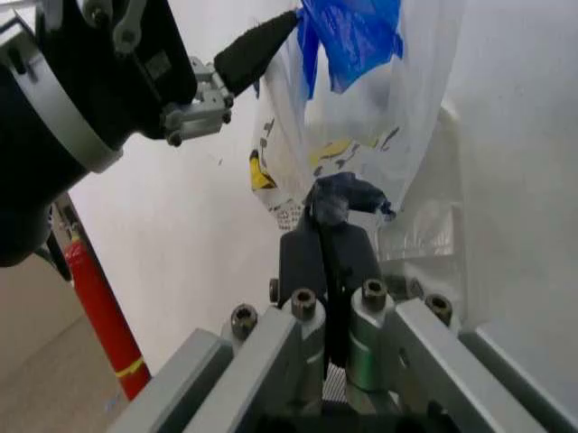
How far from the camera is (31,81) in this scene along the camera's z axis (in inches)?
4.70

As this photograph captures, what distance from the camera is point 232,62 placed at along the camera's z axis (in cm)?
20.4

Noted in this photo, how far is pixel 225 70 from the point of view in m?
0.203

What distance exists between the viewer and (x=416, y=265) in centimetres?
38.6

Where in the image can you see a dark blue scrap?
(348, 194)

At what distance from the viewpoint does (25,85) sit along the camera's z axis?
12.0 centimetres

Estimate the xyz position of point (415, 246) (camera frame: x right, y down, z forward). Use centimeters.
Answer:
(16.8, 2.7, 37.7)

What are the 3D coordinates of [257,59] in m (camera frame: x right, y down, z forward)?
(-0.020, -0.084, 0.206)

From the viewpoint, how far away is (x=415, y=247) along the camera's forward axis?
377 mm

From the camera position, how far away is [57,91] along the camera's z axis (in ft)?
0.400

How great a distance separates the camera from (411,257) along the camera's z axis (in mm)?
382
